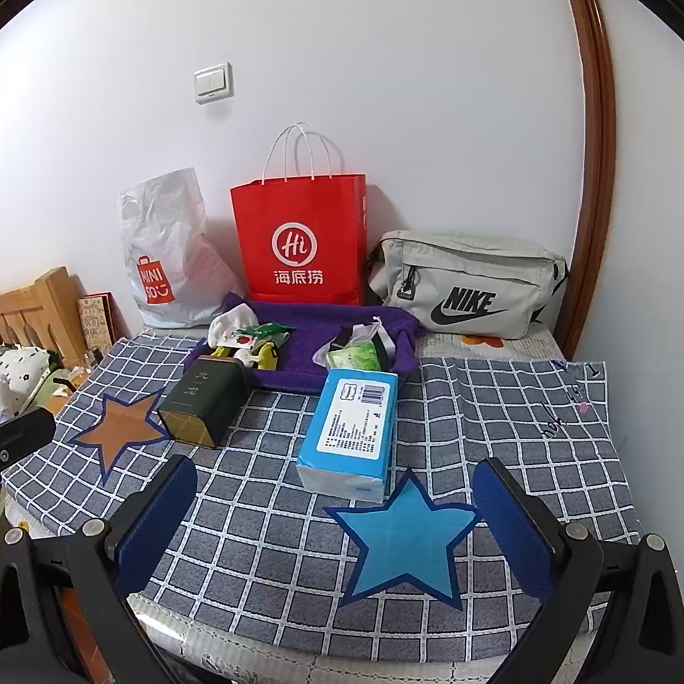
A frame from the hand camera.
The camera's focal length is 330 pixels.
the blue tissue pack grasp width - 91 millimeters
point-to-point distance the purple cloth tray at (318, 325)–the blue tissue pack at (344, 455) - 347 millimeters
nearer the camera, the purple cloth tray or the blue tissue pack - the blue tissue pack
